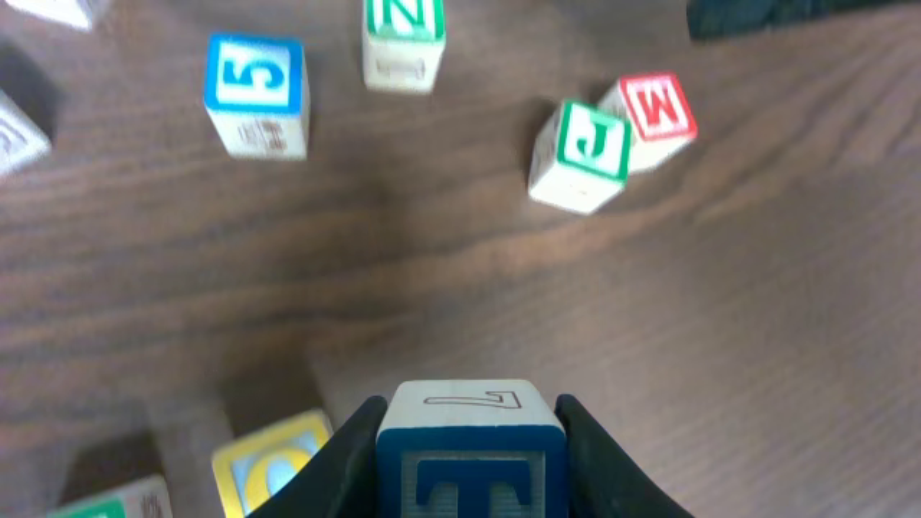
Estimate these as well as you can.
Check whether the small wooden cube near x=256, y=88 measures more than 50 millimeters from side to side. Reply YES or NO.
NO
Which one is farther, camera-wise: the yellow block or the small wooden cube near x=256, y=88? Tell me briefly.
The small wooden cube, by depth.
